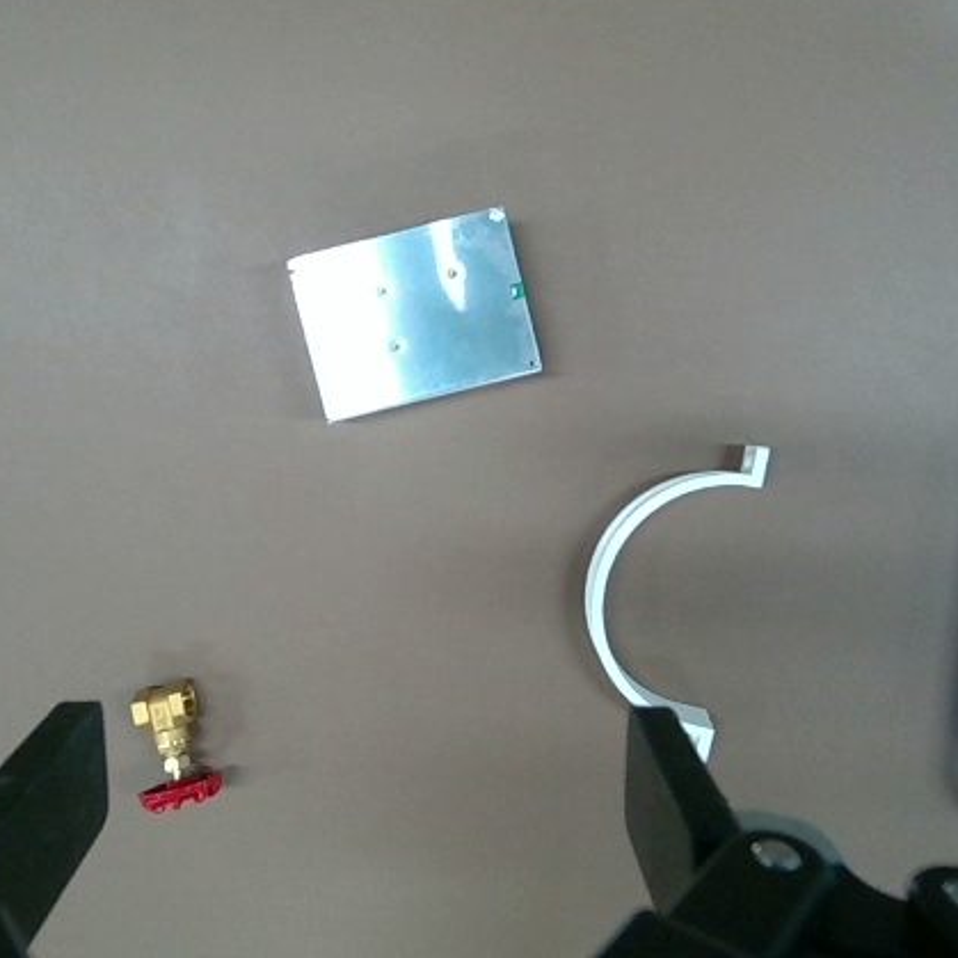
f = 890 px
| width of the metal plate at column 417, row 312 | 5 inches |
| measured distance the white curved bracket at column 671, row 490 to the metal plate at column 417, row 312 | 7 inches |
